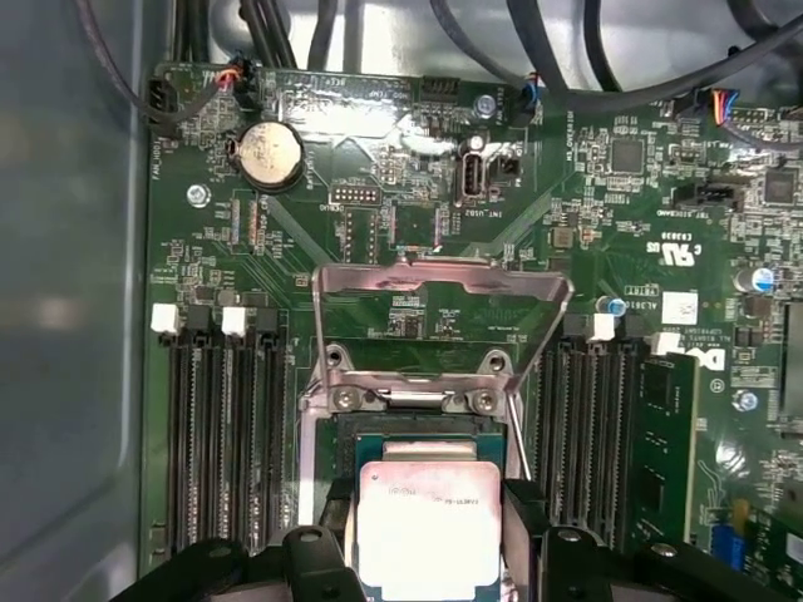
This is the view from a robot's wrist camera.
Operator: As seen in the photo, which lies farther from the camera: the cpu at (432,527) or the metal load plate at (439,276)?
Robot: My answer is the metal load plate.
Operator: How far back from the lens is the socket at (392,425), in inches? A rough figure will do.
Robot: The depth is 6 in.
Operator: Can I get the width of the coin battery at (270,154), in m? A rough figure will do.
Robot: Probably around 0.02 m.
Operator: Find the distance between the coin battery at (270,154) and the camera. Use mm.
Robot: 161 mm.
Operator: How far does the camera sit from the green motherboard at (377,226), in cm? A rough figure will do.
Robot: Somewhere near 17 cm.
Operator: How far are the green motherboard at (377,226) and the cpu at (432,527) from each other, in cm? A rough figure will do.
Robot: My estimate is 10 cm.
